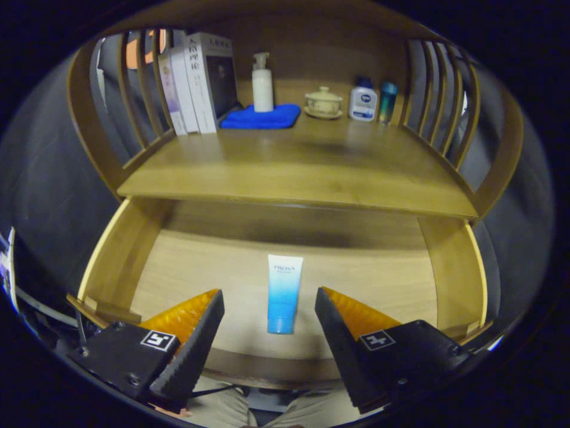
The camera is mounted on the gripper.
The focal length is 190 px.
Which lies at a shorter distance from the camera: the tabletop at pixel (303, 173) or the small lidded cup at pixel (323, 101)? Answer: The tabletop.
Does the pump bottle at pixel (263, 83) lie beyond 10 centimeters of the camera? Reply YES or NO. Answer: YES.
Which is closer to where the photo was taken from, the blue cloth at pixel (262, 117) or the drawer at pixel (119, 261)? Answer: The drawer.
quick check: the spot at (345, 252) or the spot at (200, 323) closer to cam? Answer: The spot at (200, 323).
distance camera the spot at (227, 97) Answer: 32.6 centimeters.
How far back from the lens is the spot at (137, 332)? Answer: 5.2 centimeters.
